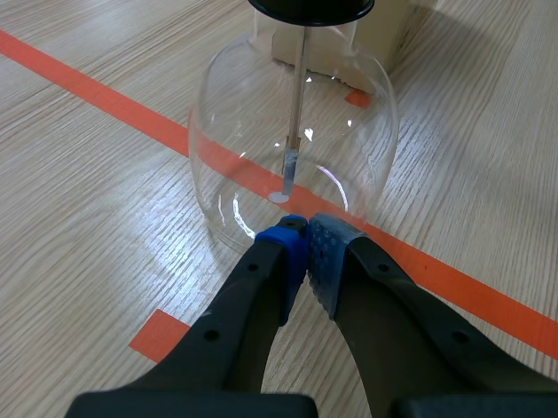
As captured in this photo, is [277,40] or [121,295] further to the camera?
[121,295]

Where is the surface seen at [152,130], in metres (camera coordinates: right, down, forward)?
(-0.083, -0.051, 0.227)

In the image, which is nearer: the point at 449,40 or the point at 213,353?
the point at 213,353

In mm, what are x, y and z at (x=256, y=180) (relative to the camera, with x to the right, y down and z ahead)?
(-13, -16, 204)

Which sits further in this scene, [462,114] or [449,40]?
[449,40]

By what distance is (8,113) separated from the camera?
228 millimetres

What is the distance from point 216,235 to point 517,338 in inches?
6.16

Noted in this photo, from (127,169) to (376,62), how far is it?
7.32 inches

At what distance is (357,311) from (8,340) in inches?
5.98

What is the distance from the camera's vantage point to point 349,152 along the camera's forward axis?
0.228 meters

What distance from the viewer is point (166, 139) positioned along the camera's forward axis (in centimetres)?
22.4

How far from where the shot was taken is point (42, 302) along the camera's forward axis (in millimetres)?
159

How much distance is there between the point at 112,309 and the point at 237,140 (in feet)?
0.395

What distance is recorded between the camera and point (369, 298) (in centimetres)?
8.9

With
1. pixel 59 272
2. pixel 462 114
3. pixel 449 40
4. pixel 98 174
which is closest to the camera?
pixel 59 272

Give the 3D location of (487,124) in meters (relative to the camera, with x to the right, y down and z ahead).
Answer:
(0.154, -0.062, 0.255)

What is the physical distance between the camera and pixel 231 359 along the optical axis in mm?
62

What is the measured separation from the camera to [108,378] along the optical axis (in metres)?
0.143

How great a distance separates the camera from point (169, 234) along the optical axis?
0.605ft

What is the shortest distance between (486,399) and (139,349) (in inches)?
5.62

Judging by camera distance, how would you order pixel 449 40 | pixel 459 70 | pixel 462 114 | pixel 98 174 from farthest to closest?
pixel 449 40, pixel 459 70, pixel 462 114, pixel 98 174

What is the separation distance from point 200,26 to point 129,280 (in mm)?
237

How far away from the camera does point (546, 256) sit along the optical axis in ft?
0.628
